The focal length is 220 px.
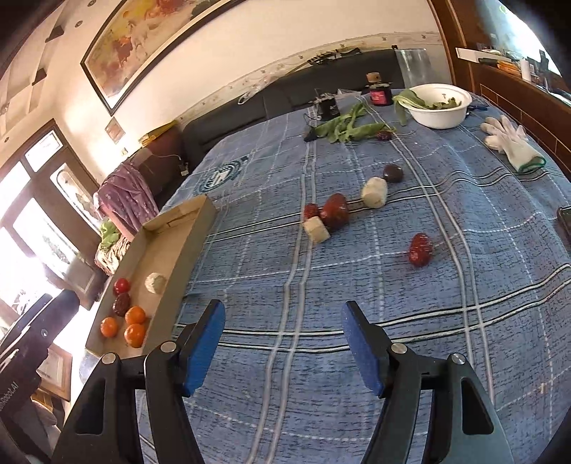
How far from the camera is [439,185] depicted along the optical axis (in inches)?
8.02

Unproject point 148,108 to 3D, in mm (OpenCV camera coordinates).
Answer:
(-1307, -1355, 1540)

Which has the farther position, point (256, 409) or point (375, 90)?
point (375, 90)

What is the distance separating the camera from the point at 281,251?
0.247 metres

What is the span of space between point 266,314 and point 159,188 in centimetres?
164.0

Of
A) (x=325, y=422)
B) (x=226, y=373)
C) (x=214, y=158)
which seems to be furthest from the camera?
(x=214, y=158)

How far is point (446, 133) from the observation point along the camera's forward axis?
254mm

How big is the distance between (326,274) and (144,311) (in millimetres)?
249

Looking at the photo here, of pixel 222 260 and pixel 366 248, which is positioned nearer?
pixel 366 248

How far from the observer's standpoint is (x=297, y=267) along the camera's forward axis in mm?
222

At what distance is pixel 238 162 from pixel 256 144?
91mm

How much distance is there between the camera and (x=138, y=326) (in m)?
0.225

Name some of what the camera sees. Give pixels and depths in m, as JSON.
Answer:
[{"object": "lone red fruit", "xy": [420, 250], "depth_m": 0.157}]

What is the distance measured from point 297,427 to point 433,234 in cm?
20.2

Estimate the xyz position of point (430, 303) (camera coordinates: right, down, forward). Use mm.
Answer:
(114, 44, 137)

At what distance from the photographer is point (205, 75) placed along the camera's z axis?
1.268 meters

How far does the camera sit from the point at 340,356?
5.64 inches

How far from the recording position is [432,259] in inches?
6.22
